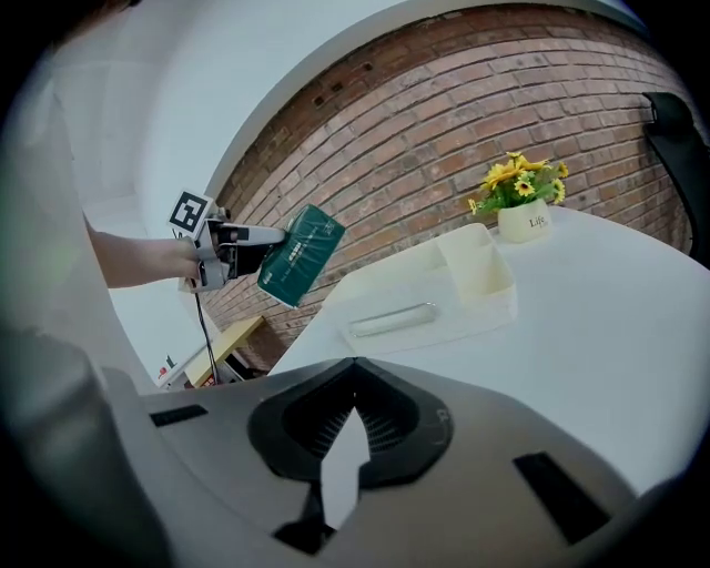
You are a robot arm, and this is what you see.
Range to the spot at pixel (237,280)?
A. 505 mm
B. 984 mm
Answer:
B
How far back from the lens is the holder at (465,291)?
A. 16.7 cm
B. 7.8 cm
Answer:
A
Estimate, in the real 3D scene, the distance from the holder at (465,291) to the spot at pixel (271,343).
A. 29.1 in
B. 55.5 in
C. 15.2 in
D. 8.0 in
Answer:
B
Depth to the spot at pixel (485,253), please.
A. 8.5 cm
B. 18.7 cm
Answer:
B
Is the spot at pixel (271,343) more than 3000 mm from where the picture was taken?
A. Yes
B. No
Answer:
B
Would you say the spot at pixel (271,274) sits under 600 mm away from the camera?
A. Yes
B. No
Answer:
A
